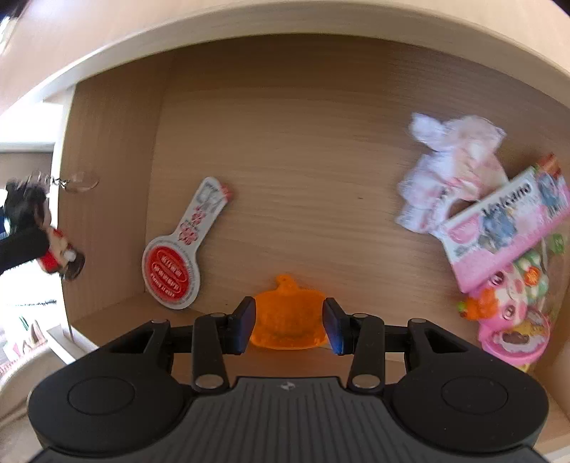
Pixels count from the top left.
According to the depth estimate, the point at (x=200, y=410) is 45 mm from the camera.
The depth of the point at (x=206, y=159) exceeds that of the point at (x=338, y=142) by 28 mm.
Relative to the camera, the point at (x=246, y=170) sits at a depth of 196 mm.
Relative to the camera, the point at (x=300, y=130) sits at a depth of 181 mm.
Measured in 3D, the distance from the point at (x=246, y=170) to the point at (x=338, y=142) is 71 mm.
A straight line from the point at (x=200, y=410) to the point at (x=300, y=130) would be 180 mm long.
